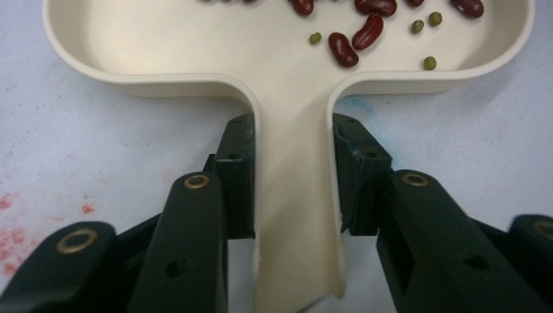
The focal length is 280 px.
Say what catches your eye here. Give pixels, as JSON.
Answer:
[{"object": "cream dustpan-shaped tray", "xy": [131, 72]}]

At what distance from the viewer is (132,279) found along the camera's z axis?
60mm

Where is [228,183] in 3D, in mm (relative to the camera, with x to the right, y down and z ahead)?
(-13, 7, 75)

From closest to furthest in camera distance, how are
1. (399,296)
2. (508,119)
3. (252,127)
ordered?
(399,296) → (252,127) → (508,119)

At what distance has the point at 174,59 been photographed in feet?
0.361

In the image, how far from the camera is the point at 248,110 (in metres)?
0.105

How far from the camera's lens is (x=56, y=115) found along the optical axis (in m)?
0.116

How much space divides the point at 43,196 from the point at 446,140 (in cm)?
15.9

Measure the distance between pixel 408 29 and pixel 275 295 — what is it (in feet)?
0.390

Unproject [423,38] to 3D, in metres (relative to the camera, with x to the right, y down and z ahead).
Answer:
(0.063, -0.051, 0.120)

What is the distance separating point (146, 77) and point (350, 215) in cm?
7.7

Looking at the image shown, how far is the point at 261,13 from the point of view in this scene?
0.376ft

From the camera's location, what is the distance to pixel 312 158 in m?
0.101

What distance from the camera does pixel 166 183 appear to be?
11.0 cm

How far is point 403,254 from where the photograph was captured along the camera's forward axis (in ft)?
0.212

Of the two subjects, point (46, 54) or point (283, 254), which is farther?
point (46, 54)

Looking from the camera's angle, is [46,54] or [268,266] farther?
[46,54]

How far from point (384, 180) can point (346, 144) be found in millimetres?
15
